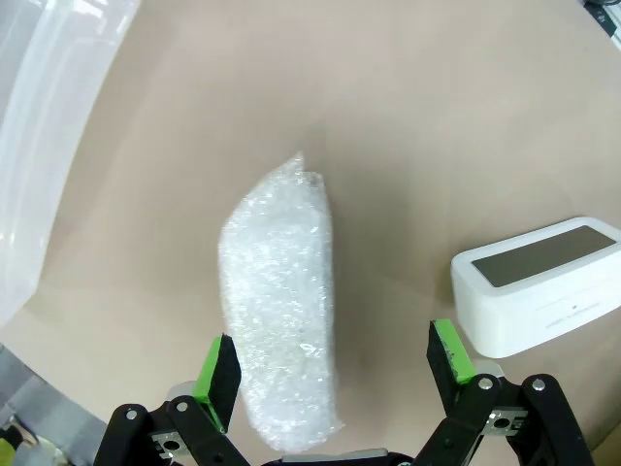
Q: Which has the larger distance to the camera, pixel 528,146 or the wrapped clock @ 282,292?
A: pixel 528,146
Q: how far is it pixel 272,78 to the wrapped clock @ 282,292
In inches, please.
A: 5.4
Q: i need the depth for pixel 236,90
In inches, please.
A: 8.4
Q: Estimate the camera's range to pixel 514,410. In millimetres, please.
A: 82
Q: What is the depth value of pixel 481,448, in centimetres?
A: 30.3
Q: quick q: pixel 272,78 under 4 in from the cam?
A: no
